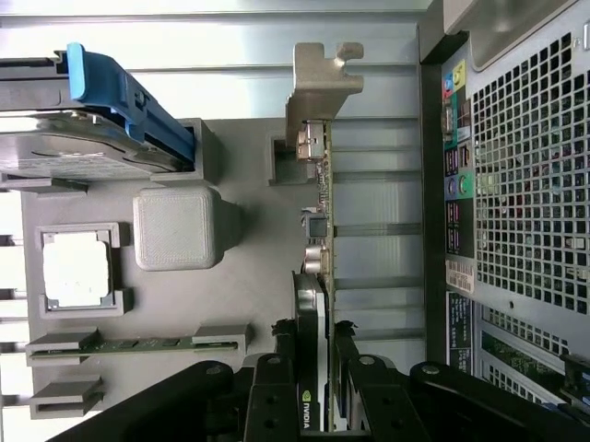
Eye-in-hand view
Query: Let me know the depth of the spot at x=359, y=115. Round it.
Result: Around 0.27m.
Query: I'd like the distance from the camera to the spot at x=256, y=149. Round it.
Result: It's 0.26m away.
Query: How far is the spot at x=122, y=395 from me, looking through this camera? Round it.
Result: It's about 0.26m away.
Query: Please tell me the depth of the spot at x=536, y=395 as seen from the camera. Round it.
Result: It's 0.19m away.
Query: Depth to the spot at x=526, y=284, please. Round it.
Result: Approximately 0.17m.
